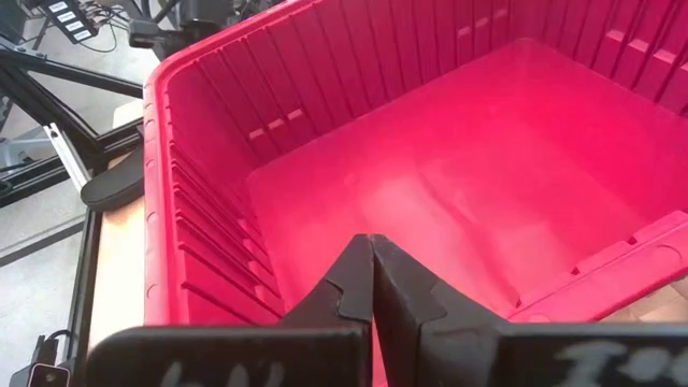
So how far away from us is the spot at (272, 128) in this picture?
20.7 inches.
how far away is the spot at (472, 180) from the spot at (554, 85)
8.3 inches.
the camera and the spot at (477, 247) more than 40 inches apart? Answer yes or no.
No.
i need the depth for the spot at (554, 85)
20.2 inches.
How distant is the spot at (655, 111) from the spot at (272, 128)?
20.1 inches.
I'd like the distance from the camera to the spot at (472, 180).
17.9 inches.
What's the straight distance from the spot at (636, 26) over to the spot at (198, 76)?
21.4 inches.
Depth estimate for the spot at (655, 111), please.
17.4 inches.
